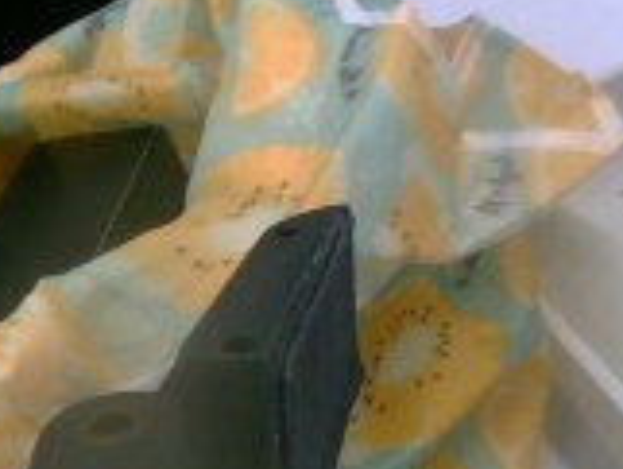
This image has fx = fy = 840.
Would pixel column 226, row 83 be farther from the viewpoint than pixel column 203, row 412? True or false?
true
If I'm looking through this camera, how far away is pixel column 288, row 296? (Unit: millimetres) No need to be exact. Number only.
82
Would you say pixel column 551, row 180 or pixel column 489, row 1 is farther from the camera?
pixel column 489, row 1
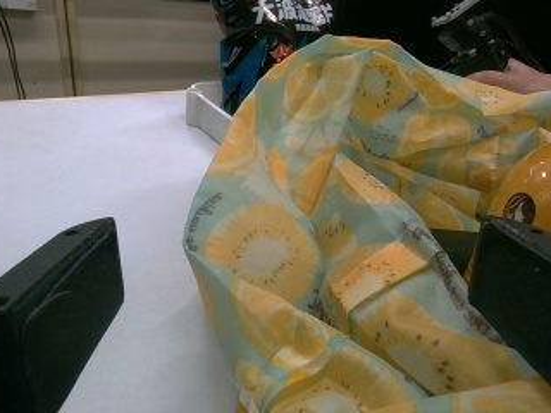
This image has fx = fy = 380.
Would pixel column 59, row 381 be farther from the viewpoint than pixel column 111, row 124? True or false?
false
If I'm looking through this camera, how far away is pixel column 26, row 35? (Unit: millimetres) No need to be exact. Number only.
1169
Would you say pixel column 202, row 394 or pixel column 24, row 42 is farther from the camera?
pixel column 24, row 42
